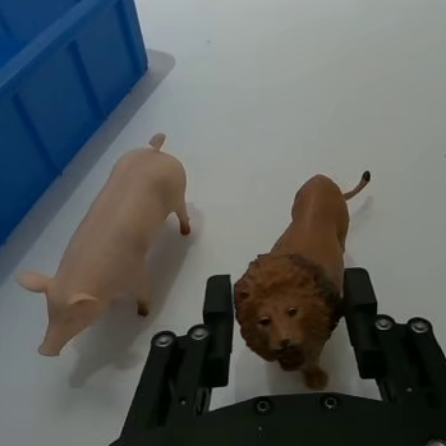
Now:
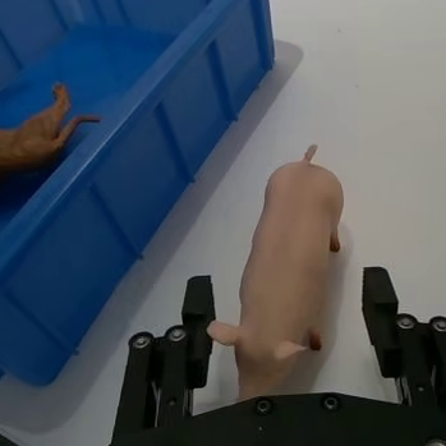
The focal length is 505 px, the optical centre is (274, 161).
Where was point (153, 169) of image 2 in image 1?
[15, 158]
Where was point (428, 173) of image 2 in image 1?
[276, 159]
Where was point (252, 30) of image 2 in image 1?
[120, 37]
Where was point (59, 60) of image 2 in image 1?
out of view
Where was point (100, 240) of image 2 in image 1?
out of view
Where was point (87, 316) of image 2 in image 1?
out of view
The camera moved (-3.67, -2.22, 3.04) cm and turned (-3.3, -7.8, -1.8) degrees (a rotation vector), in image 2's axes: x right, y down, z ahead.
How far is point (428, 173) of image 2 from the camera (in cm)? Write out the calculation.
In image 1: (276, 159)
Lens distortion: small
Corrected for the turn = (276, 159) rotated by (3.3, 7.8, 1.8) degrees = (346, 131)
Disparity in x = 346 − 428 = -82 px
Pixels from centre = 346 − 274 = 72 px
Depth = (focal length × move right − pixels from centre × move ahead) / disparity = (505 × (-3.67) − 72 × 3.04) / (-82) = (-1853.35 − 218.88) / (-82) = -2072.23 / (-82) = 25.3 cm
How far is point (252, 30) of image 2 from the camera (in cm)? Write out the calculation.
In image 1: (120, 37)
Lens distortion: small
Corrected for the turn = (120, 37) rotated by (3.3, 7.8, 1.8) degrees = (195, 6)
Disparity in x = 195 − 252 = -57 px
Pixels from centre = 195 − 274 = -79 px
Depth = (focal length × move right − pixels from centre × move ahead) / disparity = (505 × (-3.67) − (-79) × 3.04) / (-57) = (-1853.35 − (-240.16)) / (-57) = -1613.19 / (-57) = 28.3 cm
